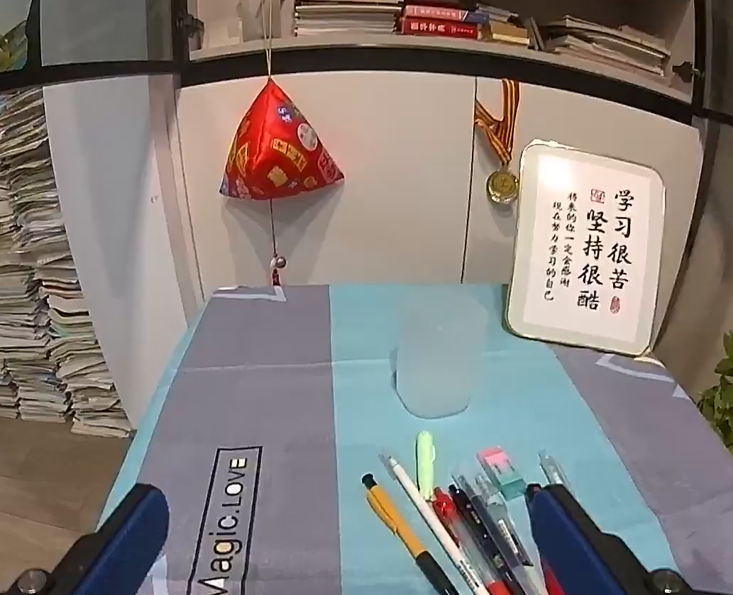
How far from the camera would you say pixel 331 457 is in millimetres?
332

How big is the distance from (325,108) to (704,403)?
781 millimetres

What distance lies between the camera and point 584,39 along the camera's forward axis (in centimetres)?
73.7

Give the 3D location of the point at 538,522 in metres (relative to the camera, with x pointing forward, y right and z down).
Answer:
(0.094, 0.045, 0.056)

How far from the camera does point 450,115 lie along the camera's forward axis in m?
0.704

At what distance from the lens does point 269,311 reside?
1.793ft

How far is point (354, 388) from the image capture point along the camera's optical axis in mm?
412

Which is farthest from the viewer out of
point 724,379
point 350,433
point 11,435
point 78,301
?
point 11,435

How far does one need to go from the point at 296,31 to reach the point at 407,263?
49.6 centimetres

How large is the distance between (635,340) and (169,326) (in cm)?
80.1

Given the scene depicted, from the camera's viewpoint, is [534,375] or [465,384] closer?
[465,384]

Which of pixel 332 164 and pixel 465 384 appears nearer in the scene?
pixel 465 384

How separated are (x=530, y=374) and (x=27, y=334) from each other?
117.7 cm

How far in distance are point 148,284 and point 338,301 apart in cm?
42.5

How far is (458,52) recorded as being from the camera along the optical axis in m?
0.669

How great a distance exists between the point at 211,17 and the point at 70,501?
112.6cm

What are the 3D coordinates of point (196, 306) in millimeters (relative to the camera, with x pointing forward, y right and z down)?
(849, -349, 10)

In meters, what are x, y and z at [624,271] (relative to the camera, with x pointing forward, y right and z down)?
(0.463, 0.311, -0.041)

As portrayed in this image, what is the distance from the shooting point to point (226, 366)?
440 mm

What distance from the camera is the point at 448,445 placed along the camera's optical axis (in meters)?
0.346

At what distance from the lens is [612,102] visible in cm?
67.9

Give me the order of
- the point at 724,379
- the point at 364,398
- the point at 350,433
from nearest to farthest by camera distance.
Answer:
the point at 350,433 < the point at 364,398 < the point at 724,379

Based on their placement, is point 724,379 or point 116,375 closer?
point 724,379
